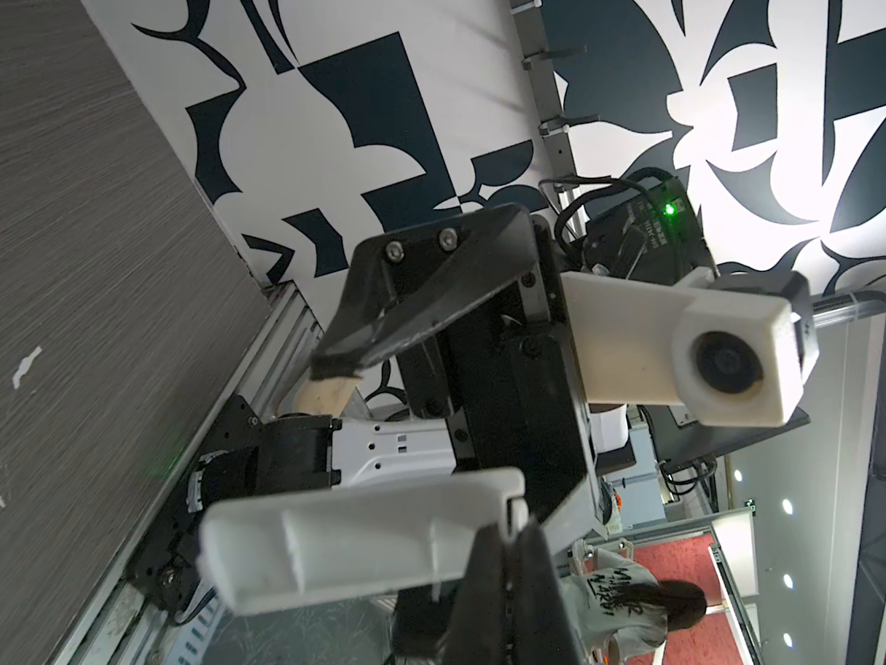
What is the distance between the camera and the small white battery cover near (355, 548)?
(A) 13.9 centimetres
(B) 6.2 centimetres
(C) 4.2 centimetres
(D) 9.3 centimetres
D
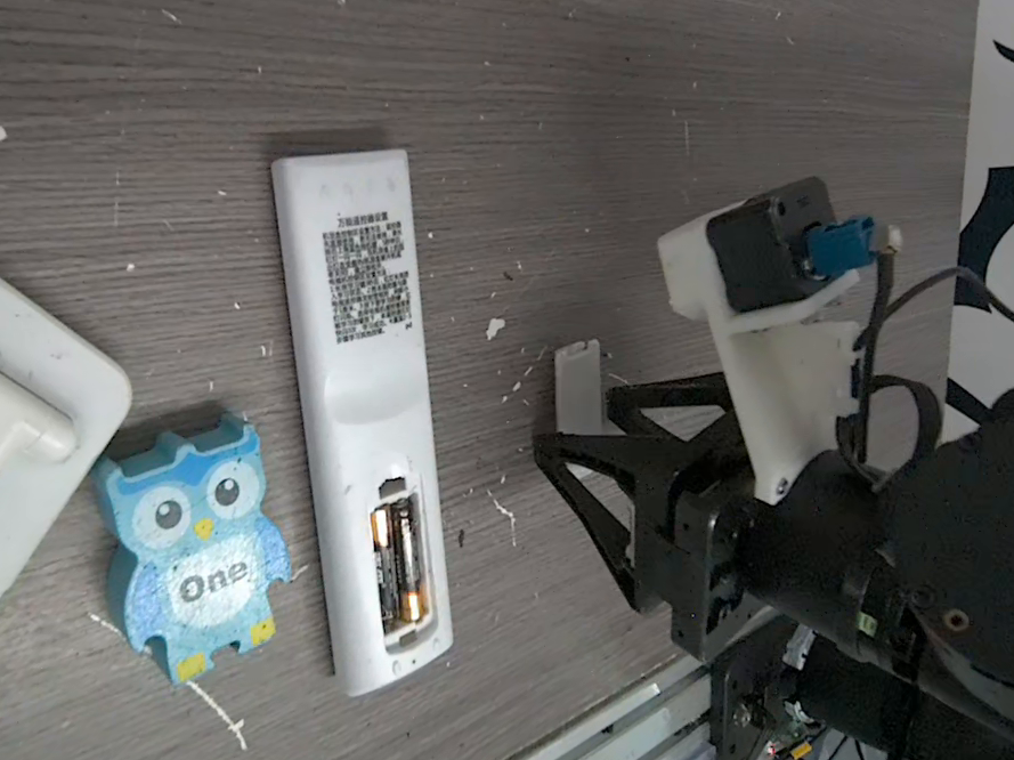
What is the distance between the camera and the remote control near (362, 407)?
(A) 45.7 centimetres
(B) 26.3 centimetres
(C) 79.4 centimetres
B
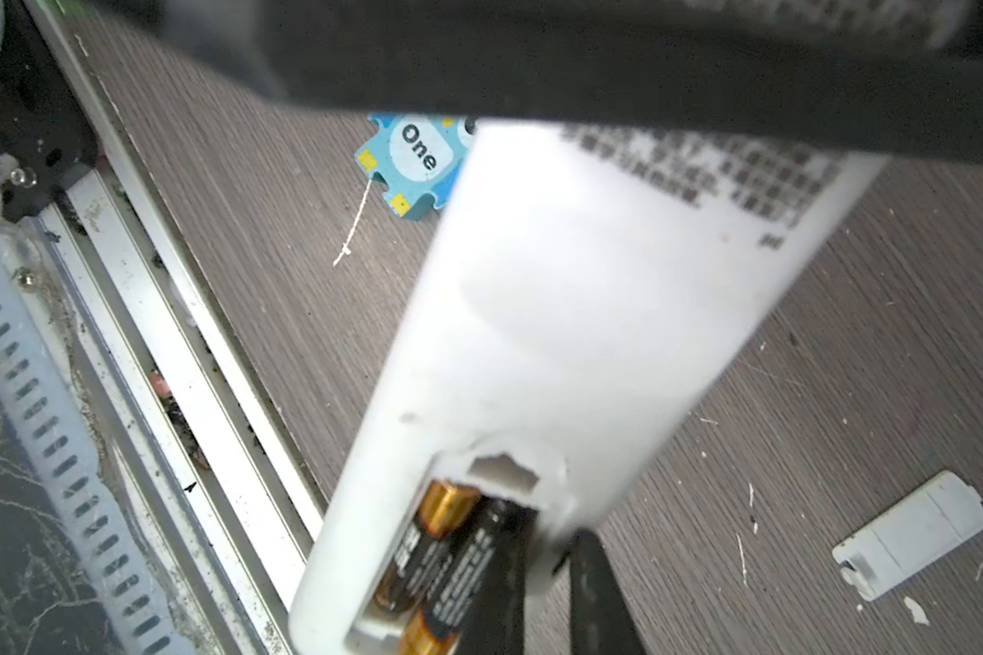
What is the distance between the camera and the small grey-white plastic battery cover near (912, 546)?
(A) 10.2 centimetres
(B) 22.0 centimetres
B
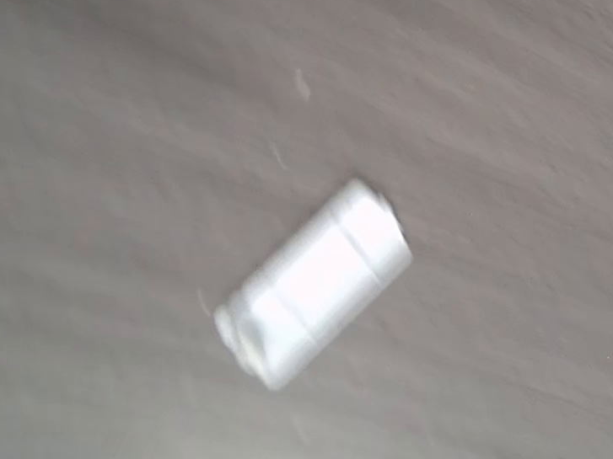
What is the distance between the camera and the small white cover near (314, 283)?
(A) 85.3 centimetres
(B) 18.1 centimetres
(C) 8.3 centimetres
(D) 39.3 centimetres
B
